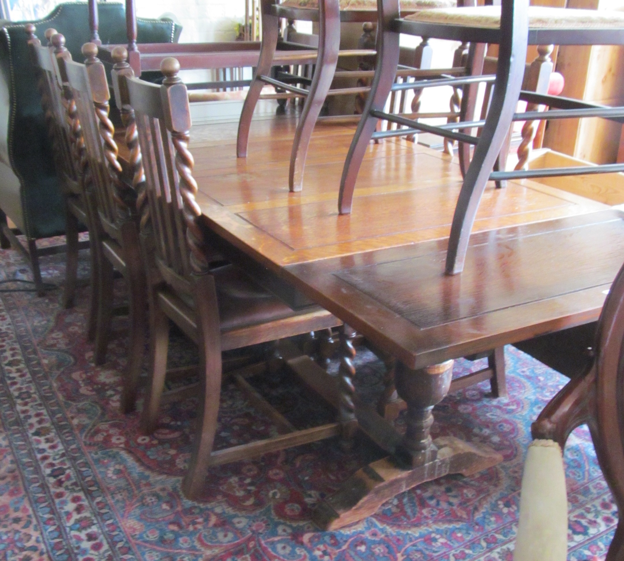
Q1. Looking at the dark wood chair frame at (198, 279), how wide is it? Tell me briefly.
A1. Roughly 0.48 metres.

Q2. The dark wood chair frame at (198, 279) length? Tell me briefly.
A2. Maybe 1.09 metres.

